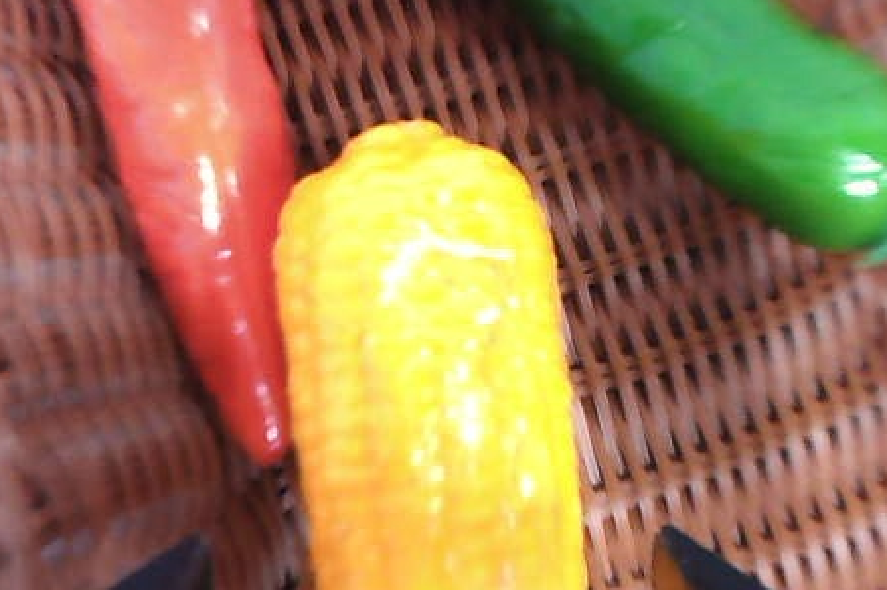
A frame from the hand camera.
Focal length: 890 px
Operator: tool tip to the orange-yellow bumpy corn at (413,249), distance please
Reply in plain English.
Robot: Distance is 4.5 centimetres.
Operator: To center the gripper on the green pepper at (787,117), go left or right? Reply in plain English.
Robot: Right, no doubt.
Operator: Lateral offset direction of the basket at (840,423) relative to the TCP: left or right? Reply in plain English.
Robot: From what I can see, right.
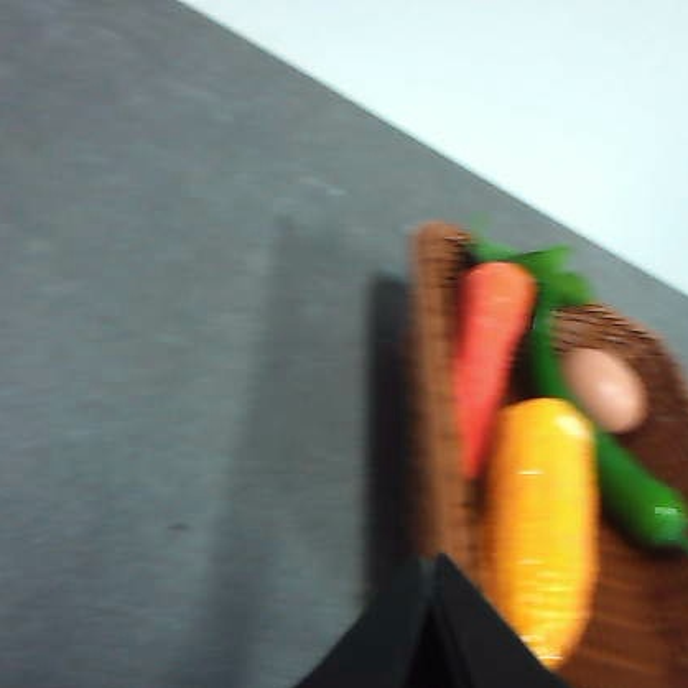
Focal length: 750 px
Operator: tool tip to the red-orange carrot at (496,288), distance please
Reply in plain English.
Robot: Distance is 28.9 centimetres.
